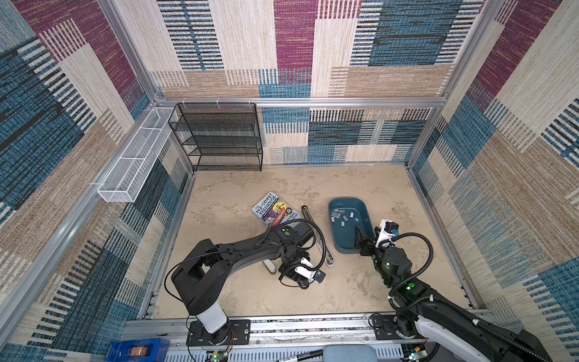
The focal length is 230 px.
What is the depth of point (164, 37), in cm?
77.9
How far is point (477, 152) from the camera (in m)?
0.814
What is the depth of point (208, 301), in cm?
46.8
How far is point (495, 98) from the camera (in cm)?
73.7
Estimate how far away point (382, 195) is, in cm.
111.1
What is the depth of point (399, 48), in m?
0.827
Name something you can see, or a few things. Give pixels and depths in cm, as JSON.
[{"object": "teal plastic tray", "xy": [346, 214], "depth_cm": 102.9}, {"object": "black wire mesh shelf", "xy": [215, 134], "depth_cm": 112.3}, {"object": "staple strips in tray", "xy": [336, 214], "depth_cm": 102.8}, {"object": "white wire mesh basket", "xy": [120, 185], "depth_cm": 70.6}]
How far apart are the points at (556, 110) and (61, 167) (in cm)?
123.6
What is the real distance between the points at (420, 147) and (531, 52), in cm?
57.1
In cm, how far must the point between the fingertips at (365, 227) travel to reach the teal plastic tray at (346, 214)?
20.8
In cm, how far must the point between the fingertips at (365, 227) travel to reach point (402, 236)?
16.2
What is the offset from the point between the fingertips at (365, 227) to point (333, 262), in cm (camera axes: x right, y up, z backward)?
-10.7, -14.6, -6.4
